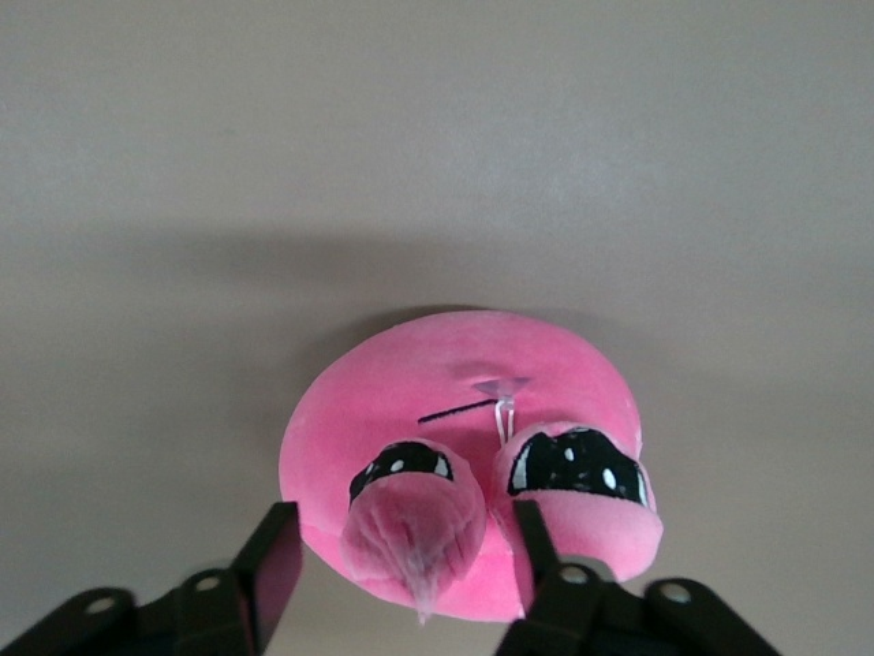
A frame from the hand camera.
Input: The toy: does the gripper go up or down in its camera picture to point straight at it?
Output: Up.
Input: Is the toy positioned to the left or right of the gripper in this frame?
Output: Right.
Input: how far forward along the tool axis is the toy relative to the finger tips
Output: 6.8 cm.
